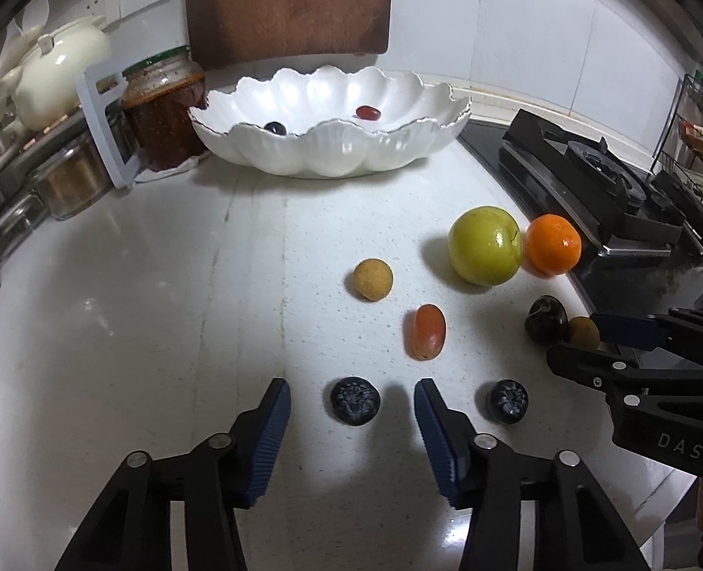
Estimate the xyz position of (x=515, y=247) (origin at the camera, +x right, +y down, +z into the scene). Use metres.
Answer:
(0.092, -0.023, 0.150)

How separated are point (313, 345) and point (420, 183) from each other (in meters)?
0.18

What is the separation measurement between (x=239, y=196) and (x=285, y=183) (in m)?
0.04

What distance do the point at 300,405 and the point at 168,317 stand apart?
103 mm

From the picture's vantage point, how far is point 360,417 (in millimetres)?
118

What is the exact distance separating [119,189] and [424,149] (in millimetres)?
359

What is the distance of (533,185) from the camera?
0.863 feet

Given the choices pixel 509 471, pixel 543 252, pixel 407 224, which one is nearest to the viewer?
pixel 509 471

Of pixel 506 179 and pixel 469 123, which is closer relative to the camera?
pixel 506 179

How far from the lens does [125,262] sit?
7.63 inches

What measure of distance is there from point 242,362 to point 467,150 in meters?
0.33

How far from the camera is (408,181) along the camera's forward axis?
0.25m

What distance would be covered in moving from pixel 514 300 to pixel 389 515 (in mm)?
145

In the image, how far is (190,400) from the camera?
0.422ft

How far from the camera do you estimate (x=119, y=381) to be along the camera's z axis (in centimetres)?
13.1

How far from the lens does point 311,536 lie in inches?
3.58

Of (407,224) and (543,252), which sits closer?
(543,252)

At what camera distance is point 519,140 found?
28.2 centimetres

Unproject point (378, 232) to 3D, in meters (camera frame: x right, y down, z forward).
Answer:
(0.019, -0.038, 0.208)

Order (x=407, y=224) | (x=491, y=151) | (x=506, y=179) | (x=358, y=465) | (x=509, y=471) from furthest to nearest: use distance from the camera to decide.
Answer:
(x=491, y=151)
(x=506, y=179)
(x=407, y=224)
(x=358, y=465)
(x=509, y=471)

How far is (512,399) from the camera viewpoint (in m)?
0.12

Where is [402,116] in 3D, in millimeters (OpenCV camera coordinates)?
(64, -215, 329)

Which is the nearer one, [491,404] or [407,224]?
[491,404]
